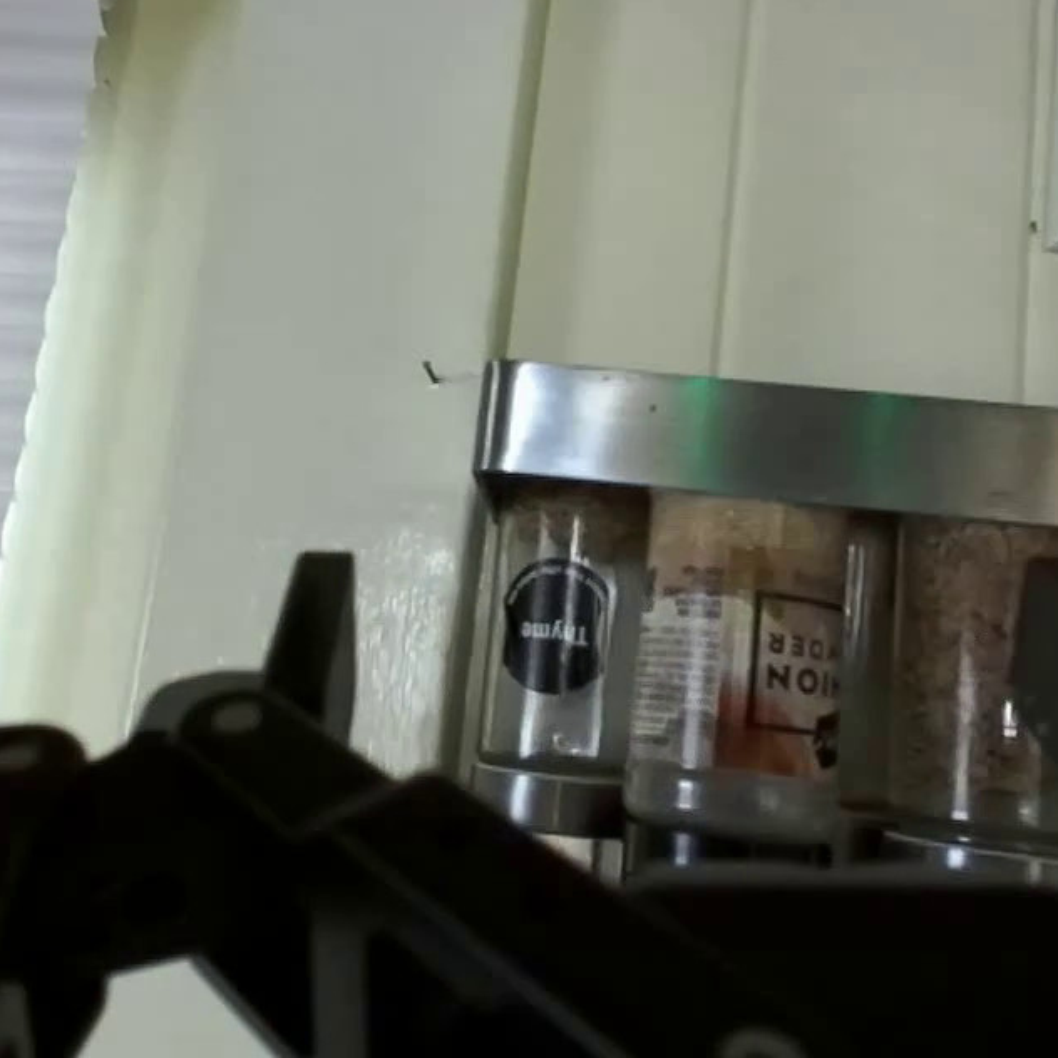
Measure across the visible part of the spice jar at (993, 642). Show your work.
Physical size ≈ 6.2 cm
Edge pixels: (980, 832), (1002, 525)
Size in pixels = √((1002 − 980)² + (832 − 525)²) = 308 px
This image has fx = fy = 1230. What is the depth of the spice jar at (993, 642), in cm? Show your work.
Distance = focal length × physical size / size in pixels = 1230 × 6.2 / 308 = 24.8 cm
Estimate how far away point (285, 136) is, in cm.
35.7
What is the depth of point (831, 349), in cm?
34.4
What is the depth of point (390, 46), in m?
0.362
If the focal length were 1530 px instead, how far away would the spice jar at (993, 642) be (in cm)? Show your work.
Distance = focal length × physical size / size in pixels = 1530 × 6.2 / 308 = 30.8 cm
